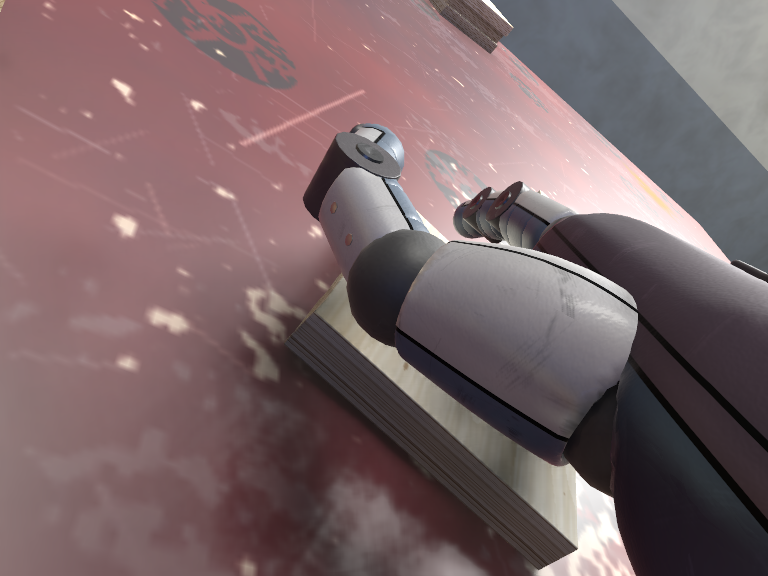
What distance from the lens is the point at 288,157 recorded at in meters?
0.193

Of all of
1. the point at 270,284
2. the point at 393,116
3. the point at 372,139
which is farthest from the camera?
the point at 393,116

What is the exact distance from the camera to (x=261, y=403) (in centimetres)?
11.8

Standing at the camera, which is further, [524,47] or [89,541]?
[524,47]

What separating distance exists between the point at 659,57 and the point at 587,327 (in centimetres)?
199.4

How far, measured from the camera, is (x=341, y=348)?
13.0 cm

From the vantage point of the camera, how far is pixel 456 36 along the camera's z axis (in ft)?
1.972

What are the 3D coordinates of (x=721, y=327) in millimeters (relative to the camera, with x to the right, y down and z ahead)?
(36, 4, 64)

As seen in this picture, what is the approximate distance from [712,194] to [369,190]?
2.347 meters

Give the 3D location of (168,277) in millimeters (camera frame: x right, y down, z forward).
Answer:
(-44, -2, 123)

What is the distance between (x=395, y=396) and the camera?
0.131 m

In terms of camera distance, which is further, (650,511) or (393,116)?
(393,116)

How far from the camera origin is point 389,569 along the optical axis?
0.112 metres

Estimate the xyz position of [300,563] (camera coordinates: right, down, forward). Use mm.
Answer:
(-14, 46, 101)

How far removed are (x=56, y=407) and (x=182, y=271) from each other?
0.141 ft

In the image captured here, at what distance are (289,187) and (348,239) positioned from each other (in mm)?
87

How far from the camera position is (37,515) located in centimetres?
8.0

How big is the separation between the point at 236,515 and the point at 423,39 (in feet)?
1.458

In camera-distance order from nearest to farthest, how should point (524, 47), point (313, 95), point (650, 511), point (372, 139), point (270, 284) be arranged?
1. point (650, 511)
2. point (372, 139)
3. point (270, 284)
4. point (313, 95)
5. point (524, 47)

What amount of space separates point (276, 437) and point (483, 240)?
0.169m

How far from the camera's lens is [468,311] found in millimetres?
81

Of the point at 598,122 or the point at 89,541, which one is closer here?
the point at 89,541

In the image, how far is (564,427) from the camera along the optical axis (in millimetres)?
74
